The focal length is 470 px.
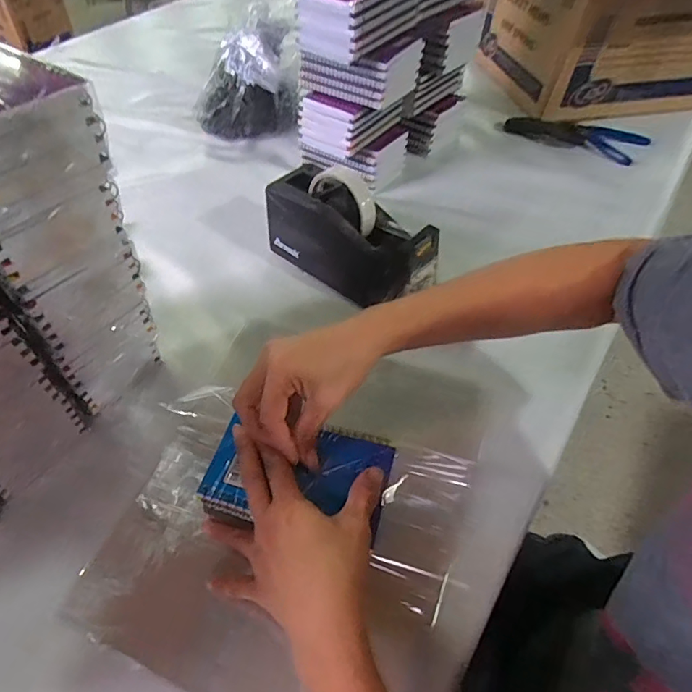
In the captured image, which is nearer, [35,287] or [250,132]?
[35,287]

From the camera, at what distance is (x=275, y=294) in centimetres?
54.9

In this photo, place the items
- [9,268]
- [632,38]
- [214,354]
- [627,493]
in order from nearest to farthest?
1. [9,268]
2. [214,354]
3. [632,38]
4. [627,493]

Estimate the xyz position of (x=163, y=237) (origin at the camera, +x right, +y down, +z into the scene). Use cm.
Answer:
(-25.0, -14.5, 62.0)

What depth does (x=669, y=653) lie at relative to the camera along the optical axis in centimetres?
25.2

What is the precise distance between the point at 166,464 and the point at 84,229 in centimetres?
21.3

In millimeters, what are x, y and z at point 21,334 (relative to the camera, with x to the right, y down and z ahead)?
(-225, -7, 301)

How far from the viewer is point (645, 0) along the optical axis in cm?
72.2

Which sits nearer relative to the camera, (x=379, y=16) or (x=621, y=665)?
(x=621, y=665)

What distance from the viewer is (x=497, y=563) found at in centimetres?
36.8

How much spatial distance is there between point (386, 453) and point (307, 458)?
0.061 m

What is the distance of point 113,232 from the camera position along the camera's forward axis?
32.6cm

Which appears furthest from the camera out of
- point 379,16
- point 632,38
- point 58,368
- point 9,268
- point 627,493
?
point 627,493

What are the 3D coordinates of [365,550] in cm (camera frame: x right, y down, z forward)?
(1.0, 12.5, 28.4)

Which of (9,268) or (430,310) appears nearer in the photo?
(9,268)

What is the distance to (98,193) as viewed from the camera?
302 millimetres

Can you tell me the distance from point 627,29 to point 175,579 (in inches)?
35.68

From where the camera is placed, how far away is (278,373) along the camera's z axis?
12.61 inches

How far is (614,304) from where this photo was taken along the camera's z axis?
14.50 inches

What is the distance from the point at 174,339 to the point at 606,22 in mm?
732

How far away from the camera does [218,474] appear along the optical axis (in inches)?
13.33

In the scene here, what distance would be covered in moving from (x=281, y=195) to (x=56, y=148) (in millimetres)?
293

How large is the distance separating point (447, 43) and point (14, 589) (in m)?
0.771
